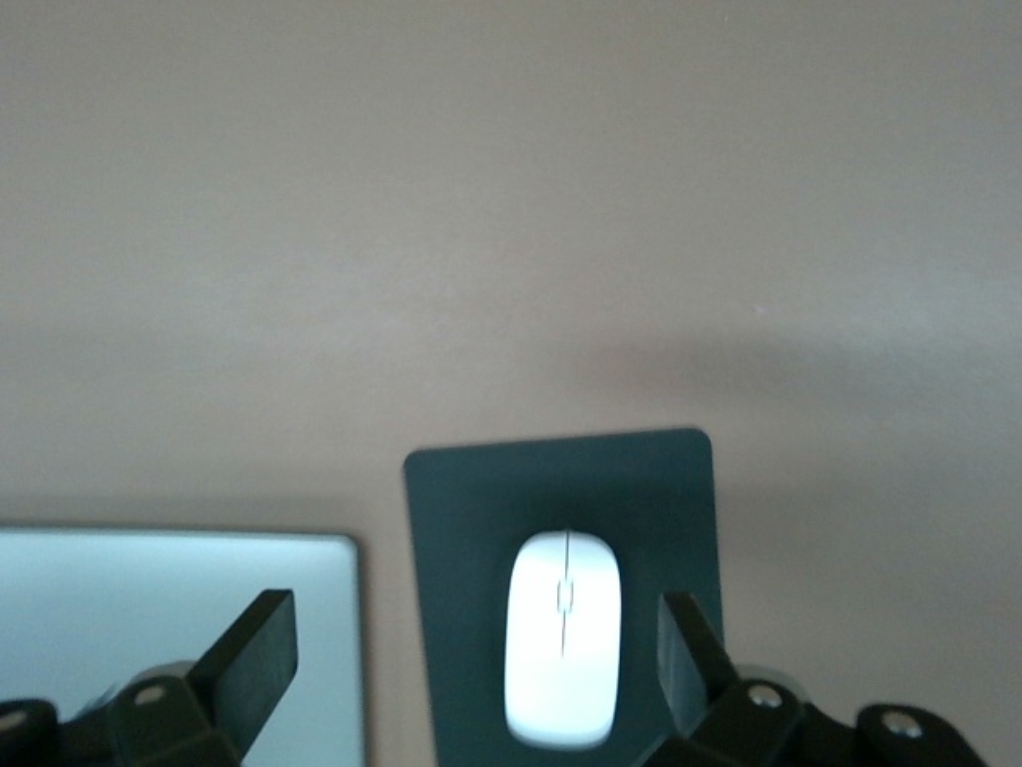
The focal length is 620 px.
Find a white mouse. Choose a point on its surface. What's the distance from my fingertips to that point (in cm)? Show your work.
Where the fingertips would meet: at (477, 624), depth ~ 16.4 cm
White mouse: at (562, 651), depth ~ 31.6 cm
Forward = object depth - fingertip depth = 31.6 - 16.4 = 15.2 cm
Right of the fingertips ~ 3.4 cm
Down from the fingertips ~ 7.1 cm
Total distance = sqrt(forward**2 + right**2 + down**2) = sqrt(15.2**2 + 3.4**2 + 7.1**2) = 17.1 cm
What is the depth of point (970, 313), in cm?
30.9
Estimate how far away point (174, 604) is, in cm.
33.9
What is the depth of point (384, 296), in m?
0.328
